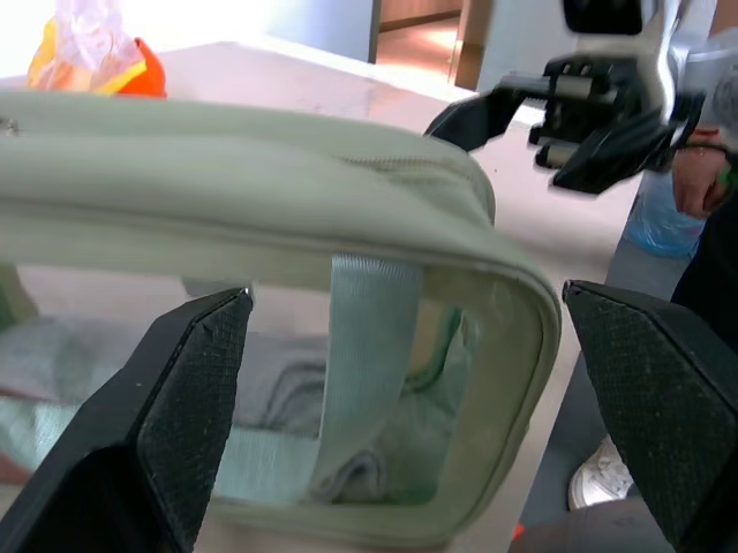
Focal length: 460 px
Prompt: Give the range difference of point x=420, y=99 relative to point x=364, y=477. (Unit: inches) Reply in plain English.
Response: About 19.3 inches further away.

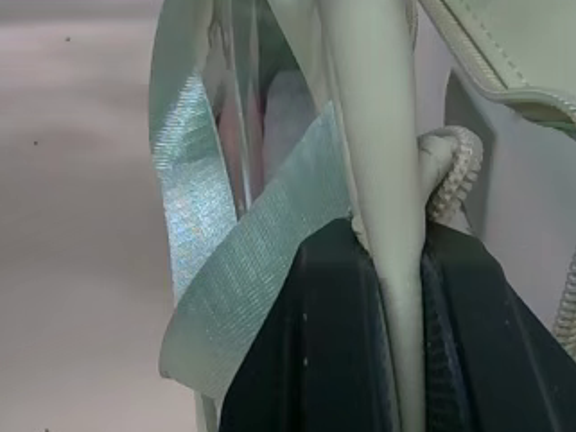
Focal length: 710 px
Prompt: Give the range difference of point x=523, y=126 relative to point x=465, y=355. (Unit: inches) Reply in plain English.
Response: About 1.5 inches further away.

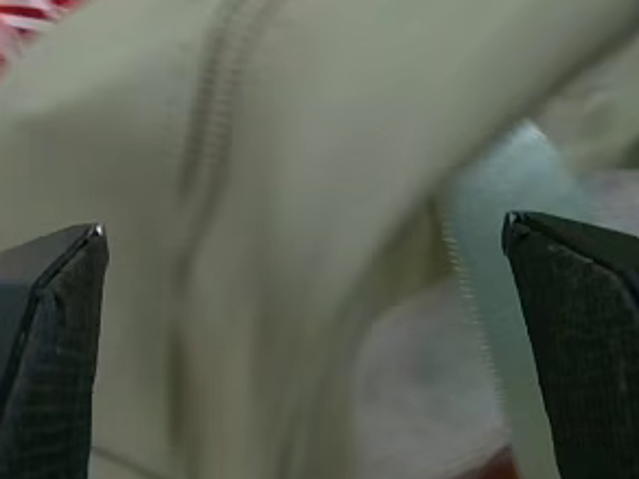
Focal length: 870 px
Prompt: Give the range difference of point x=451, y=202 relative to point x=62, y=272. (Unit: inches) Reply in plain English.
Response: About 1.7 inches further away.

